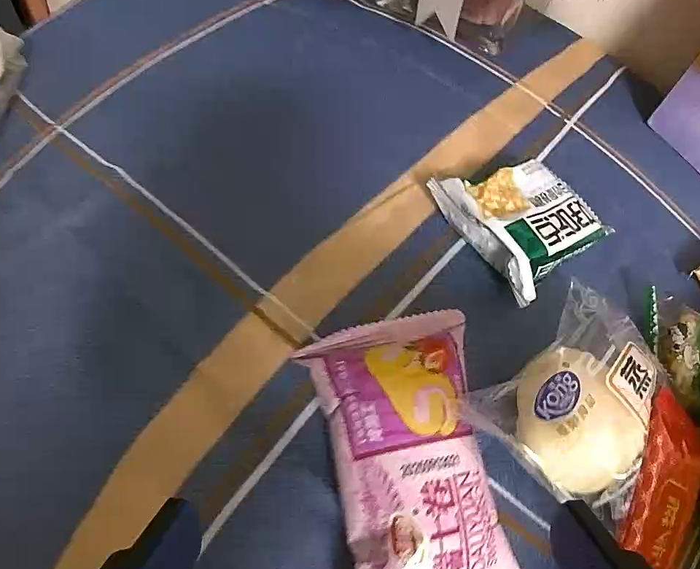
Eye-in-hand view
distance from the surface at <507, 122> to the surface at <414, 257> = 122 millimeters.
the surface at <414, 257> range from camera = 198 millimeters.
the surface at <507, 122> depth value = 250 millimeters.
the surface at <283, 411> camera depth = 162 millimeters.
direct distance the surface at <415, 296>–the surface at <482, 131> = 119 millimeters.
